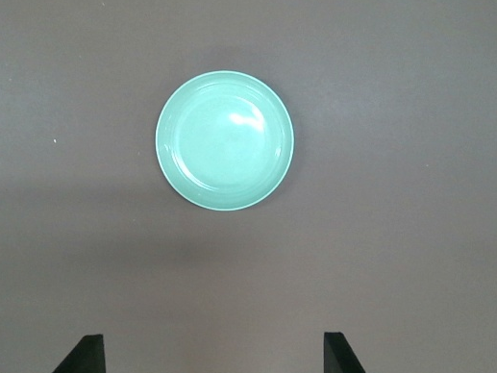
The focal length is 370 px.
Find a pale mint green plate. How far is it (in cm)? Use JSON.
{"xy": [224, 135], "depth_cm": 55.2}
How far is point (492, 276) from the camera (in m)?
0.575
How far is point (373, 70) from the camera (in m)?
0.529
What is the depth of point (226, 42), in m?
0.532
